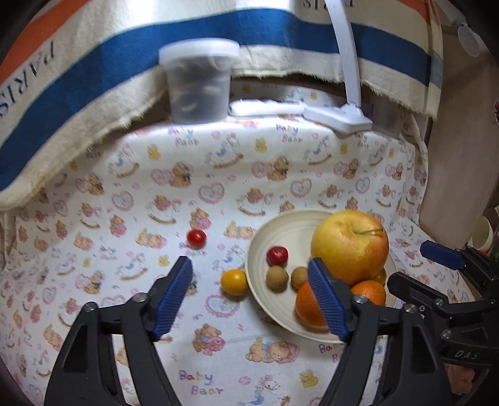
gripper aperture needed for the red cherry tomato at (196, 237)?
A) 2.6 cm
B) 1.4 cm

A) 2.6 cm

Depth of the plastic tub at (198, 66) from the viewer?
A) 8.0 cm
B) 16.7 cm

B) 16.7 cm

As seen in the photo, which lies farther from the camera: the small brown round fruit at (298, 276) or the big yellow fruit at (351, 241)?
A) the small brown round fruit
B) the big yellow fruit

A) the small brown round fruit

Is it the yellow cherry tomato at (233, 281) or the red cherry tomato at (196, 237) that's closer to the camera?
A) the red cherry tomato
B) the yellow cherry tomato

B) the yellow cherry tomato

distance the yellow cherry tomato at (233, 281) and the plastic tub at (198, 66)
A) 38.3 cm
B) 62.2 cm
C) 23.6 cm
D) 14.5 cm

C) 23.6 cm

